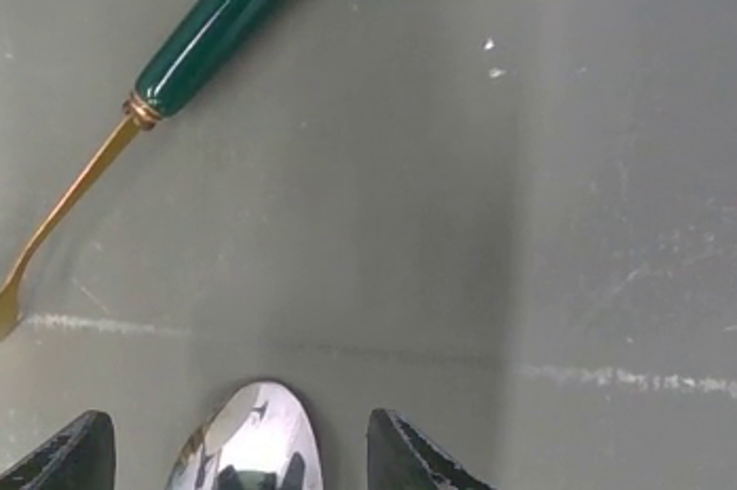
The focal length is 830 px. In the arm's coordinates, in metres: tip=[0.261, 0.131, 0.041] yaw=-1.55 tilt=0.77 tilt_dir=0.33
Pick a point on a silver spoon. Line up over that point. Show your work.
Silver spoon: at (243, 488)
Where the gripper would land: (275, 393)
Error right in the picture ≈ -0.005 m
Error up in the picture ≈ -0.020 m
Picture right, in the arm's axes = (cos(yaw), sin(yaw)) = (cos(-1.55), sin(-1.55)) = (0.021, -1.000)
Picture up, in the arm's axes = (-sin(yaw), cos(yaw)) = (1.000, 0.021)
Move = error right × picture right + error up × picture up = -0.005 × (0.021, -1.000) + (-0.020) × (1.000, 0.021) = (-0.020, 0.005) m
Target = tip + move = (0.261, 0.131) + (-0.020, 0.005) = (0.241, 0.136) m
Length of the move = √((-0.020)² + 0.005²) = 0.021 m
Lined up already (within 0.02 m)? 0.021 ≥ 0.02, so no
